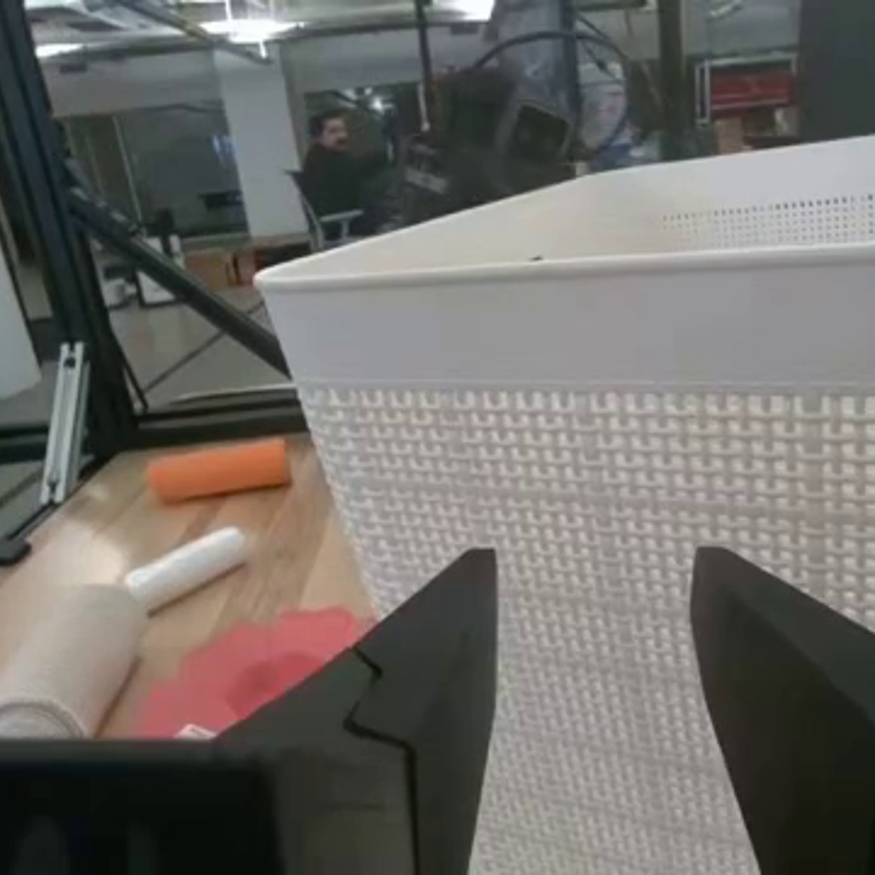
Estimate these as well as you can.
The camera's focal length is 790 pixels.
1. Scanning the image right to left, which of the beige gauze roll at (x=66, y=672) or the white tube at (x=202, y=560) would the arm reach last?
The beige gauze roll
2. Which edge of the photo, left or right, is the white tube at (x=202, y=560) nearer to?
Left
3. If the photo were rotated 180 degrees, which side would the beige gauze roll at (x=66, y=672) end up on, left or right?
Right
